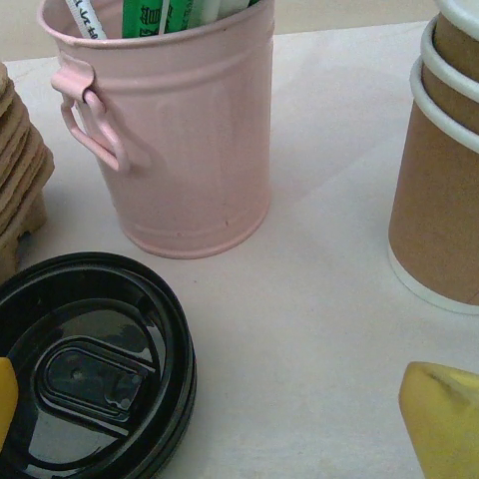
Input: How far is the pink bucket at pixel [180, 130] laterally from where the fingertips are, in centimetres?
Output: Probably 1.1 cm to the left.
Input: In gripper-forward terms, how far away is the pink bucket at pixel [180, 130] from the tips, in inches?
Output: Around 3.3 in forward.
